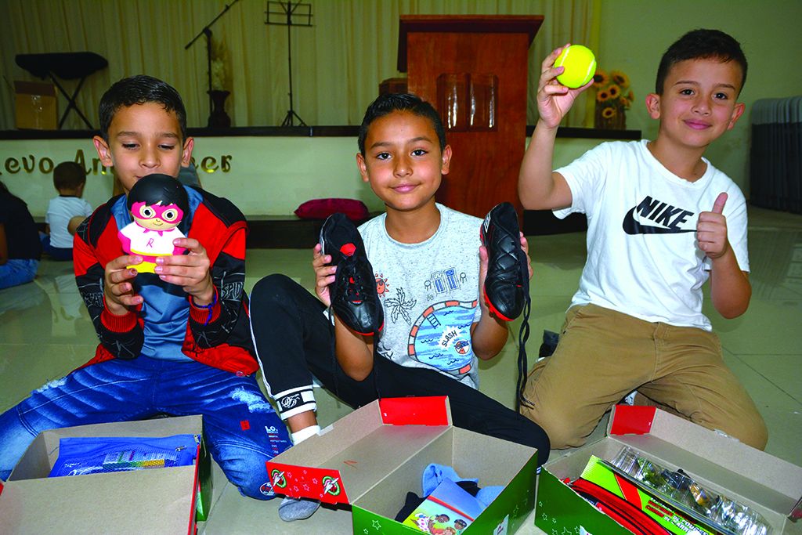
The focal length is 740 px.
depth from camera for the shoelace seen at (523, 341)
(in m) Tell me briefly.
Depth: 1.173 m.

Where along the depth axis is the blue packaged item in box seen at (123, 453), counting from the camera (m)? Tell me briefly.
Estimated at 1.127 m.

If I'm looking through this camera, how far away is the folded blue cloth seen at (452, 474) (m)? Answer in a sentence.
The depth is 1.132 m.

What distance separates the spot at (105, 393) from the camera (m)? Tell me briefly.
About 1.222 m from the camera.

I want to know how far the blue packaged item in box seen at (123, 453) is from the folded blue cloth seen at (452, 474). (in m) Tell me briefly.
~0.499 m

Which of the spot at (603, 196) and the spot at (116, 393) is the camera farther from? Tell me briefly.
Looks like the spot at (603, 196).

